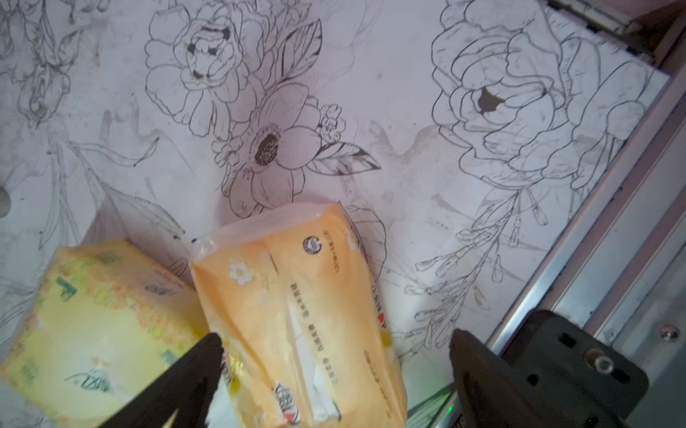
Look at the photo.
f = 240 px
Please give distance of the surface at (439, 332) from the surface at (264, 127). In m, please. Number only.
0.181
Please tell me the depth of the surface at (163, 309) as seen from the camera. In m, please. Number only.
0.153
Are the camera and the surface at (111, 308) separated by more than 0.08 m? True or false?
true
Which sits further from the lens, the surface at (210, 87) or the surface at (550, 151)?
surface at (210, 87)
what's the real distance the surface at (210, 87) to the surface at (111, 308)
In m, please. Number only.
0.153
